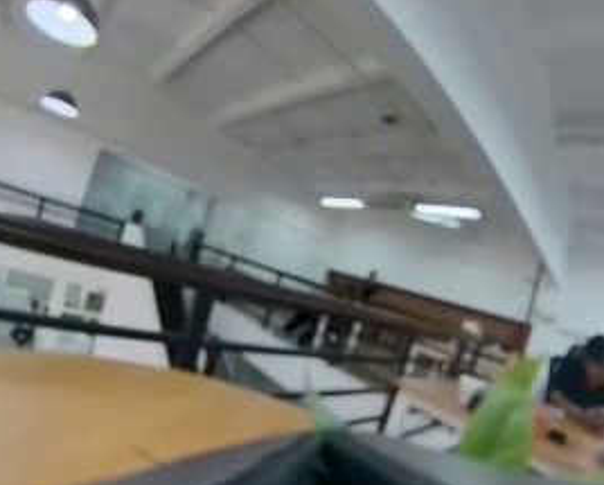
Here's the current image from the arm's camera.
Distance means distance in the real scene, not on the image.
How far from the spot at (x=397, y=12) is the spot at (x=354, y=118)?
380cm
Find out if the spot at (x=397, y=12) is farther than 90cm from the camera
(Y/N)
Y
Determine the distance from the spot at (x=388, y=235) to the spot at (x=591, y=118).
457cm
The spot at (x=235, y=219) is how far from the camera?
758cm
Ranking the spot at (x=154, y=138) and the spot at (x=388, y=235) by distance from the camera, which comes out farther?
the spot at (x=388, y=235)
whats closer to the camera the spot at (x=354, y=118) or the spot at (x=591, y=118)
the spot at (x=591, y=118)
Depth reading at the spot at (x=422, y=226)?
669cm
